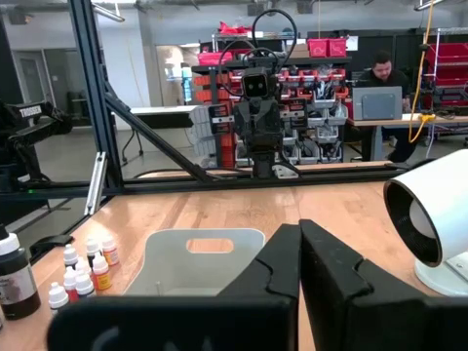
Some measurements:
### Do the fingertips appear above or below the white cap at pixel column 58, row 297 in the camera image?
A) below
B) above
B

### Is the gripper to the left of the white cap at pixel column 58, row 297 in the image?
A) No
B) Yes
A

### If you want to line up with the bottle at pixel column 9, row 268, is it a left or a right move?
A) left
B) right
A

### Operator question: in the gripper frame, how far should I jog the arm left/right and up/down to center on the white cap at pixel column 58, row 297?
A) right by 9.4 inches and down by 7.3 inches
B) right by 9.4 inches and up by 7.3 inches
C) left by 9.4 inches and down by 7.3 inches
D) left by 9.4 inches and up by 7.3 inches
C

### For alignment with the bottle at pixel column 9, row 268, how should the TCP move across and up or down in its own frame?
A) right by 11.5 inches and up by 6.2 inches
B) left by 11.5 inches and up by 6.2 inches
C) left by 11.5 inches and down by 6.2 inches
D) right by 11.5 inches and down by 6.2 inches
C

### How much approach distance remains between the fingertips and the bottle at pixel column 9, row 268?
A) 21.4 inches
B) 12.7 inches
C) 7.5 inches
C

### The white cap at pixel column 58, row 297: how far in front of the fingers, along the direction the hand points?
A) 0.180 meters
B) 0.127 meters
A

